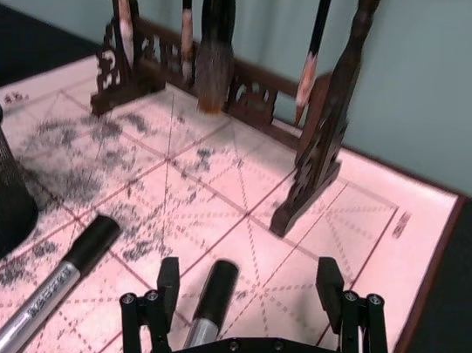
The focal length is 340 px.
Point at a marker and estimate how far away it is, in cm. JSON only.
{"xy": [96, 240], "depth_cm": 25.2}
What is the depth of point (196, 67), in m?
0.285
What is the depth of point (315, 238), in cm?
28.6
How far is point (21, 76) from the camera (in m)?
0.457
